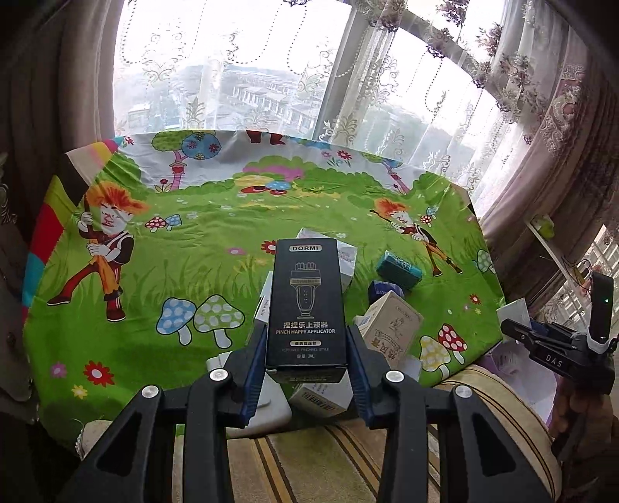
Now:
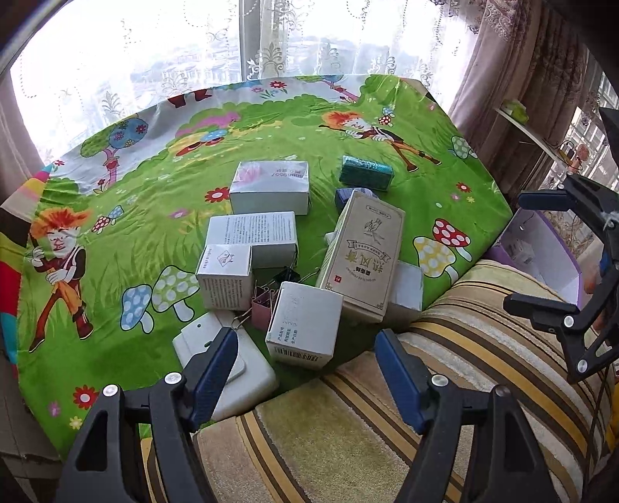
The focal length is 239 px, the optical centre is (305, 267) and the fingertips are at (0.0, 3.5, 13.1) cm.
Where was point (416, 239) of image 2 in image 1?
[423, 337]
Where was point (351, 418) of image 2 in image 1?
[345, 461]
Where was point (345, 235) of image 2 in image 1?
[375, 325]
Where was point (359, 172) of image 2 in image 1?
[395, 269]
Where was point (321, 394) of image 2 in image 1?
[324, 439]
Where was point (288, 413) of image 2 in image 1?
[297, 447]
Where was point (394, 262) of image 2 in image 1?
[404, 354]
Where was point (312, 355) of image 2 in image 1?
[329, 404]
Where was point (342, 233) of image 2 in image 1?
[373, 323]
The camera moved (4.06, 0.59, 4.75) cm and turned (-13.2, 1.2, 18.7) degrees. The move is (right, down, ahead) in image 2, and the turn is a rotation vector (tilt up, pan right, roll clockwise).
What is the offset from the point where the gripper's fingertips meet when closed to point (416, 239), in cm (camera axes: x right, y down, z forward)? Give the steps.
In image 1: (423, 337)
Lens distortion: too large to triangulate
Estimated depth: about 26.2 cm
Right of the camera: about 13.3 cm
Down from the camera: about -3.3 cm
From the fingertips = (right, down, depth) - fingertips = (13.3, -3.3, 26.2) - (0.0, 3.5, 13.1) = (13.3, -6.8, 13.1) cm
Between the fingers? no
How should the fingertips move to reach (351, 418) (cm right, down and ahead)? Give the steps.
In image 1: (345, 461)
Lens distortion: too large to triangulate
Estimated depth: about 11.8 cm
Right of the camera: about 2.7 cm
Down from the camera: about 8.9 cm
From the fingertips = (right, down, depth) - fingertips = (2.7, 8.9, 11.8) - (0.0, 3.5, 13.1) = (2.7, 5.4, -1.3) cm
Between the fingers? no
